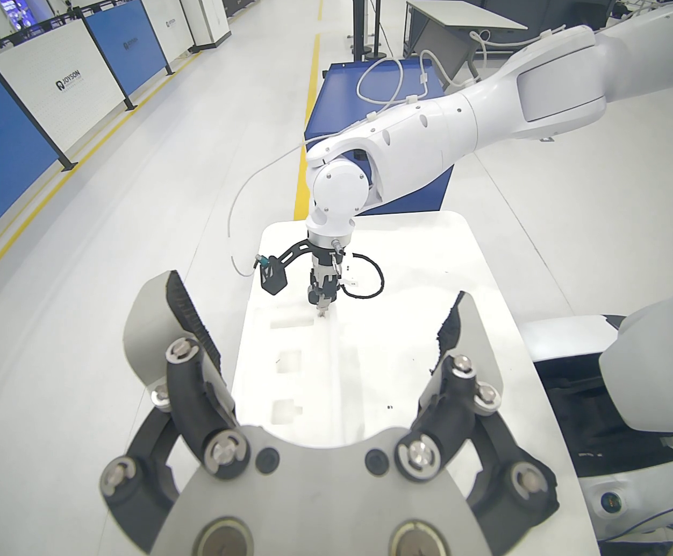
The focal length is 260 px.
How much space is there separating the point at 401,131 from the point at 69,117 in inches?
153.56

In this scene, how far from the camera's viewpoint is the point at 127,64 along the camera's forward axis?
120.54 inches

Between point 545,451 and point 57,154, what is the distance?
13.102ft

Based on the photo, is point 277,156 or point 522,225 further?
point 277,156

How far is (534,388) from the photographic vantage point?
0.474 metres

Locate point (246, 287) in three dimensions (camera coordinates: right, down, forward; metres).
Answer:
(-0.494, 0.053, 1.398)

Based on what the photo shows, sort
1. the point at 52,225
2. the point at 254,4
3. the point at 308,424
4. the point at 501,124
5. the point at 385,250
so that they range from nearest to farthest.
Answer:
1. the point at 501,124
2. the point at 308,424
3. the point at 385,250
4. the point at 52,225
5. the point at 254,4

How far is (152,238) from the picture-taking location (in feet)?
5.489

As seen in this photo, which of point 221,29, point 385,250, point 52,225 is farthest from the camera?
point 221,29

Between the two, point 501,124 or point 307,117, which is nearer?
point 501,124

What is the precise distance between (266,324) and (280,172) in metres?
1.763

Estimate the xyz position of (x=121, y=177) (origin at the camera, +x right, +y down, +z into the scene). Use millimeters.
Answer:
(-1947, -910, 2162)

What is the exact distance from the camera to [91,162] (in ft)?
7.841

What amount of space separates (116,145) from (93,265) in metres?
1.871

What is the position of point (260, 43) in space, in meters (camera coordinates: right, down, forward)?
(-1.378, -4.311, 4.465)

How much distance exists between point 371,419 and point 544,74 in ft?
1.744

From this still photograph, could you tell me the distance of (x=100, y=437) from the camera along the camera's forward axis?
0.983 metres

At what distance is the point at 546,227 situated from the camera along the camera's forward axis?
159.4 cm

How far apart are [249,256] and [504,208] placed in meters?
1.675

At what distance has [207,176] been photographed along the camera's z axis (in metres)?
2.059

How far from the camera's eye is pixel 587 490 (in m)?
0.548

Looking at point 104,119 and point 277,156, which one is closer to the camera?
point 277,156

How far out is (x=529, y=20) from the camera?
115.76 inches
